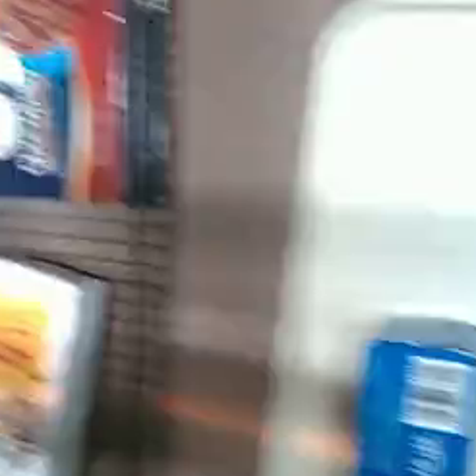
Query: I'm curious how wide the white barcode label near (436, 384) is.
A) 0.017 m
B) 0.006 m
C) 0.010 m
D) 0.027 m
Result: D
Query: The white barcode label near (436, 384) is how far from the camera?
A) 0.349 m
B) 0.212 m
Result: A
